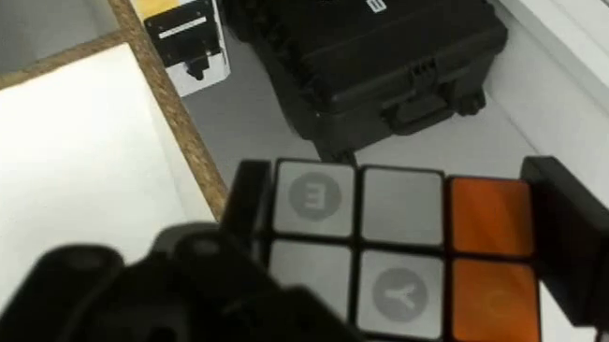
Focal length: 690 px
Question: Distance of the tilted cube located at column 402, row 255 from camera < 29 centimeters? Answer yes or no.
Answer: yes

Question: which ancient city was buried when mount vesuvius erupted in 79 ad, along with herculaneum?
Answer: pompeii

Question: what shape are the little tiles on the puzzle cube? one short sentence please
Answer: the tiles are square with slightly rounded corners.

Question: Point column 129, row 270: less than 9 centimeters from camera? Answer yes or no.
Answer: no

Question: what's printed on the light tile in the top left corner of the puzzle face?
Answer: a letter in a gray circle

Question: what depth is point column 600, row 210 at
Answer: approximately 14.1 centimeters

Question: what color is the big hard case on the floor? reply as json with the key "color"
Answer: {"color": "black"}

